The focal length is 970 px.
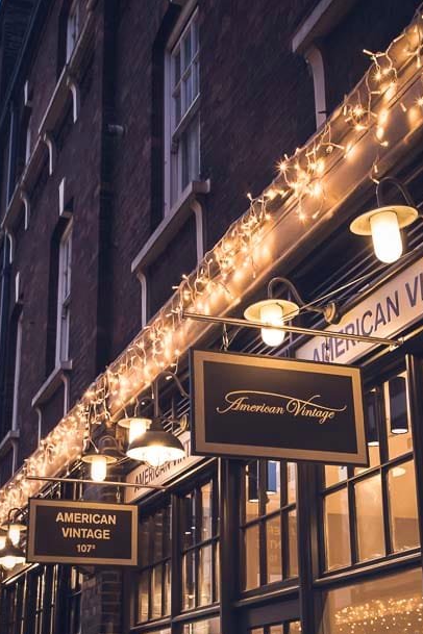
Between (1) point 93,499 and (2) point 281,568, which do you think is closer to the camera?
(2) point 281,568

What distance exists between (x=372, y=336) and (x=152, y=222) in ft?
15.0

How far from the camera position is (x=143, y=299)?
9.15 m

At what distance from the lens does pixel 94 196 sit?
11004mm

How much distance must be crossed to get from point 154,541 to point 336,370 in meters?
4.36

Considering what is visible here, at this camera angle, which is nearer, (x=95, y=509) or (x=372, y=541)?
(x=372, y=541)

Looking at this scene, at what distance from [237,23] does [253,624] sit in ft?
14.9

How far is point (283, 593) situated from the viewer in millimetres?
5888

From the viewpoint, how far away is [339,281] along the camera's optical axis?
5.75 meters

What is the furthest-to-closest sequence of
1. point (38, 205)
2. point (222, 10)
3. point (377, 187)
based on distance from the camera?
point (38, 205), point (222, 10), point (377, 187)

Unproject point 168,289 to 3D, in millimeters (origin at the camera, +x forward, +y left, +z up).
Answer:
(8610, 381, 236)

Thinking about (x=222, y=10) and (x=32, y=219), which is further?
(x=32, y=219)

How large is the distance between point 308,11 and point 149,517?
470 centimetres

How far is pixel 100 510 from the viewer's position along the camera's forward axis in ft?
26.6

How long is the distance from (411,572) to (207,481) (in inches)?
106

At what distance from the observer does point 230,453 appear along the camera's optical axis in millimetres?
4471

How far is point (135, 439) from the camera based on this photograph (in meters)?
6.53

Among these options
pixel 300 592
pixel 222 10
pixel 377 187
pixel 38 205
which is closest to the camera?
pixel 377 187

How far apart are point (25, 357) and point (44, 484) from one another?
11.4 feet

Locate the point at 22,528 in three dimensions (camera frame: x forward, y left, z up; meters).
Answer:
(10.68, 2.10, -2.35)

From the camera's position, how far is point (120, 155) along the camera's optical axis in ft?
35.3

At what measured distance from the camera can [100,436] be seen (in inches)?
370

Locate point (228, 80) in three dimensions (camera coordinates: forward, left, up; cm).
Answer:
(772, -14, 184)
